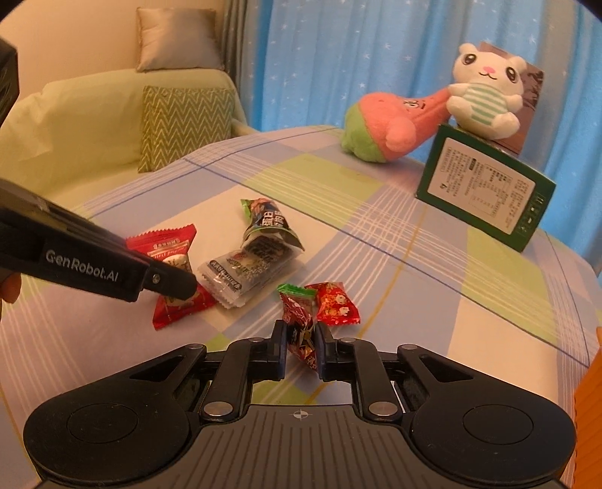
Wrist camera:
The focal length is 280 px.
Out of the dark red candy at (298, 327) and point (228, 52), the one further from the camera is point (228, 52).
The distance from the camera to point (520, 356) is 19.7 centimeters.
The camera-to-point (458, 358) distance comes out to 19.4 centimeters.
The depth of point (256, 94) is 119.9 centimeters.
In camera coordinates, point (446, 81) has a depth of 58.9 centimeters.
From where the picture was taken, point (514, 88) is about 27.3 centimeters away.
